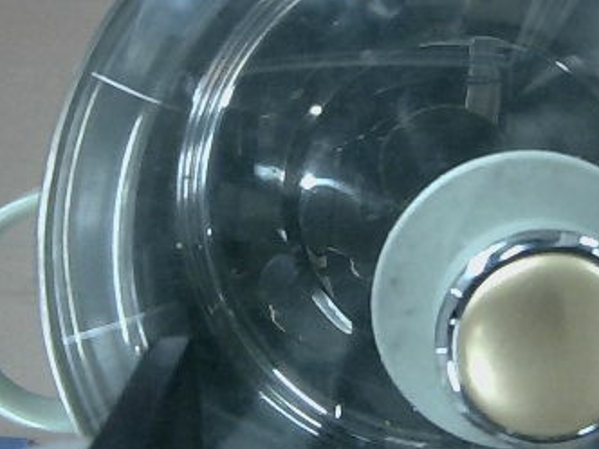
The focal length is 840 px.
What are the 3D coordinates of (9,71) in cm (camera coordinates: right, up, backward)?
(-11.6, 6.2, -35.1)

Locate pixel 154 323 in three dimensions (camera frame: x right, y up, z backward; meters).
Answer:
(-0.038, -0.026, -0.232)

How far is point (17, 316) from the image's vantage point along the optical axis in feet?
1.21

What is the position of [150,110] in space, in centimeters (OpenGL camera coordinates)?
(-3.8, 2.9, -22.1)

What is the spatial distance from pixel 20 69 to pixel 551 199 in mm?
254

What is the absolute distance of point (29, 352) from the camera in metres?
0.37

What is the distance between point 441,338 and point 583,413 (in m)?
0.03

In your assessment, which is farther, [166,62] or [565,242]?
[166,62]

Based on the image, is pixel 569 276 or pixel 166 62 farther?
pixel 166 62

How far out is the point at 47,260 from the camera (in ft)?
0.71

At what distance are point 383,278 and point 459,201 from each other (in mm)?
23

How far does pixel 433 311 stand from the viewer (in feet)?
0.54

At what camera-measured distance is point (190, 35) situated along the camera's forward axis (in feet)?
0.71

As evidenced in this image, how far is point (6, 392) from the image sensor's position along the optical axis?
240 millimetres

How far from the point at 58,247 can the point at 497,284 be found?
11.7cm

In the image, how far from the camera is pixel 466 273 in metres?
0.15

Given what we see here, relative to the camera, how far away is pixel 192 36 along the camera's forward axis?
8.59 inches

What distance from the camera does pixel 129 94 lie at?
216mm

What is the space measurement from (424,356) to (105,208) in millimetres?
95

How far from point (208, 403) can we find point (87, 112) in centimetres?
8.8
